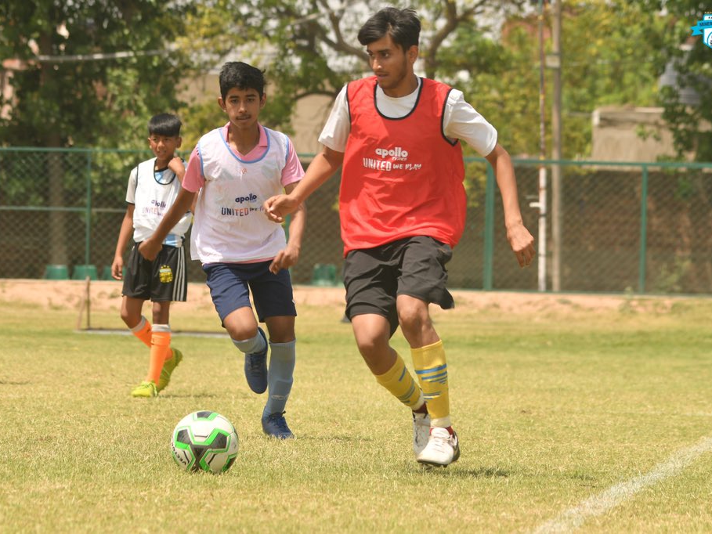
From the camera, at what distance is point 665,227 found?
44.6 metres

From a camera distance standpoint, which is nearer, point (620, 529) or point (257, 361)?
point (620, 529)

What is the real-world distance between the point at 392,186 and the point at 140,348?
14459mm

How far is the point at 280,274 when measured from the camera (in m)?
13.5

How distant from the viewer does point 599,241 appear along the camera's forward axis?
46.3 m

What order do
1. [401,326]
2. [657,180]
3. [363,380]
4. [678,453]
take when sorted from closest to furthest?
[401,326], [678,453], [363,380], [657,180]

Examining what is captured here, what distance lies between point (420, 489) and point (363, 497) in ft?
1.52

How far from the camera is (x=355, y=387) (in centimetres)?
1842

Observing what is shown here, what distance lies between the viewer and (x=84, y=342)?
26083 millimetres

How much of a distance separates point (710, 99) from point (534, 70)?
36.0 metres

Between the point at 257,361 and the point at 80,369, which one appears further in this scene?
the point at 80,369

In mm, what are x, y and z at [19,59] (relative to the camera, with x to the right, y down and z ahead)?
(-6225, -3843, 44636)

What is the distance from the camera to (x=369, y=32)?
1070cm

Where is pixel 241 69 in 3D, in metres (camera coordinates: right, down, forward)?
(-0.60, -1.04, 12.64)

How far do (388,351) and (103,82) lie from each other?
36.0 m

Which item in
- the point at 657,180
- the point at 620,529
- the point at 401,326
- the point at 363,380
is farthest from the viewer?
the point at 657,180

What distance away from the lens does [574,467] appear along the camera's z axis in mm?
11233

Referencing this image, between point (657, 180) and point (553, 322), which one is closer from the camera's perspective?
point (553, 322)

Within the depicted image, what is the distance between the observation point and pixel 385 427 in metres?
13.8

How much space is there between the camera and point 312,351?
1006 inches

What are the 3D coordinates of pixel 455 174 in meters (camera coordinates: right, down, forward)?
(0.46, -0.42, 11.05)

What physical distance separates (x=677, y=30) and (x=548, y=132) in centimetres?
2747

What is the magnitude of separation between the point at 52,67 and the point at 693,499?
3651 cm
